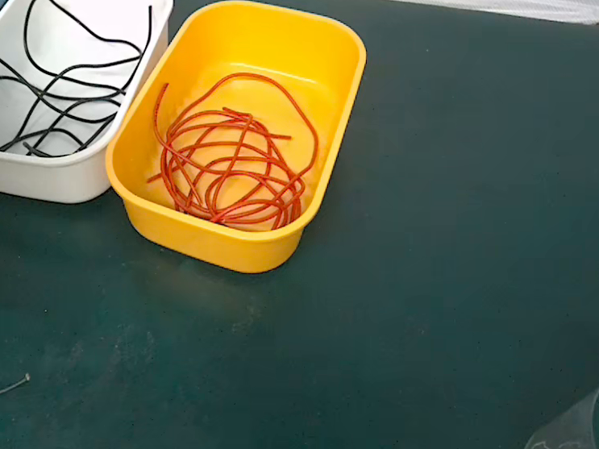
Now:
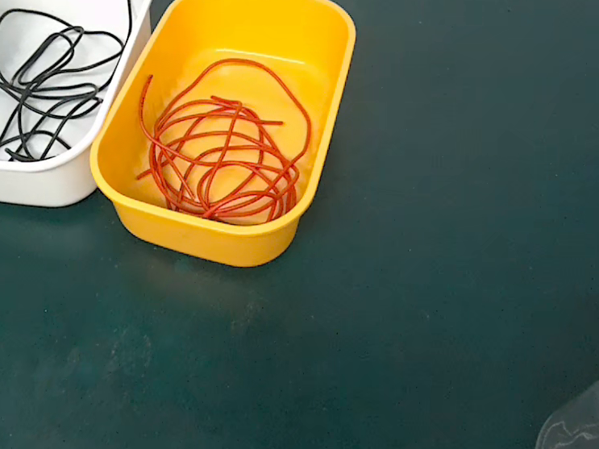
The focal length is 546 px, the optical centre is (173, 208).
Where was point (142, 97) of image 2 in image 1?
[157, 104]
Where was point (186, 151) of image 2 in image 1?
[196, 159]
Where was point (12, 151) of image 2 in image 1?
[30, 146]
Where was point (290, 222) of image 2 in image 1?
[294, 231]
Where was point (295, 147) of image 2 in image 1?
[302, 161]
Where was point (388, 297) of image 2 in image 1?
[385, 311]
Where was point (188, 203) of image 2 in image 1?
[196, 208]
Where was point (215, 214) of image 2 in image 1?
[222, 220]
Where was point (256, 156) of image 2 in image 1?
[264, 168]
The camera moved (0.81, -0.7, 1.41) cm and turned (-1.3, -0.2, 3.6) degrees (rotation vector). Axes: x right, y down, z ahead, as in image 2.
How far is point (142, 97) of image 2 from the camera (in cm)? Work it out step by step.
Same point in image 1: (157, 104)
Lens distortion: small, but non-square pixels can throw off triangulation
Estimated depth ≈ 44.9 cm
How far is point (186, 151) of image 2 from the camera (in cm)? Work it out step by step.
Same point in image 1: (196, 159)
Lens distortion: small
Corrected for the turn = (196, 159) rotated by (1.3, 0.2, -3.6) degrees = (194, 145)
Shift in x = 194 − 186 = 8 px, too small to triangulate
Estimated depth ≈ 46.8 cm
